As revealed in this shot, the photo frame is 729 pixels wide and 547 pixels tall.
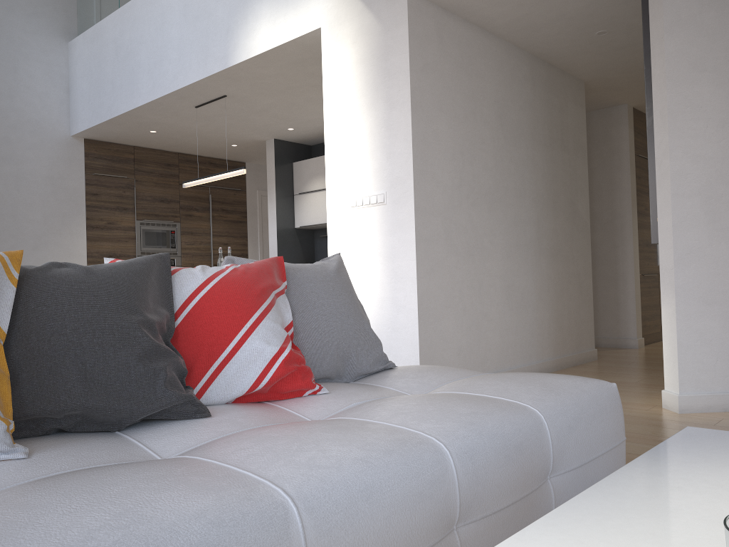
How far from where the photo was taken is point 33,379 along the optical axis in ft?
4.26

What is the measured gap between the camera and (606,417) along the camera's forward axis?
72.1 inches

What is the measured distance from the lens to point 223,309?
1.67 meters

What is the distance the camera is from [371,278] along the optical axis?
4012 millimetres

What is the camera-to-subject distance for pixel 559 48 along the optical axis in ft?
15.9

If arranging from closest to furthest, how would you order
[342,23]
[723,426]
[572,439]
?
[572,439] < [723,426] < [342,23]

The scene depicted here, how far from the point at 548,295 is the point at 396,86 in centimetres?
216

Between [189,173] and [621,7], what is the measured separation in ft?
18.5

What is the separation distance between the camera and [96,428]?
1367 mm

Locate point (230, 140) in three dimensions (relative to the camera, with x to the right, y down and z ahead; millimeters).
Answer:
(-1593, -1576, 7496)

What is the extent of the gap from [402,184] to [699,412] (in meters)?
2.06

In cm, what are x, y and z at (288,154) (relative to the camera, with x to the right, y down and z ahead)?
(-91, -144, 762)

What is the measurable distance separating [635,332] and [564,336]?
5.45 feet

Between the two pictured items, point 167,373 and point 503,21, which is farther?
point 503,21

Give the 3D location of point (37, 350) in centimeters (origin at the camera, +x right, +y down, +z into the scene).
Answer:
(-69, 16, 132)

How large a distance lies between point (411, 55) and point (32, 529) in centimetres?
348

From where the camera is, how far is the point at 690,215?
11.1ft

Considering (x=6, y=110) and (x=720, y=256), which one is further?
(x=6, y=110)

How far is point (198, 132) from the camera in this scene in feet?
23.2

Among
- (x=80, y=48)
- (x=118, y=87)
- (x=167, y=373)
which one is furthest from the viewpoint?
(x=80, y=48)

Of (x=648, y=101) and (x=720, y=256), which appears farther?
(x=648, y=101)

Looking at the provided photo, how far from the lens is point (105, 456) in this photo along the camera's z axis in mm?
1209

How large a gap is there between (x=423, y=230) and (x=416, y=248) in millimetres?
134
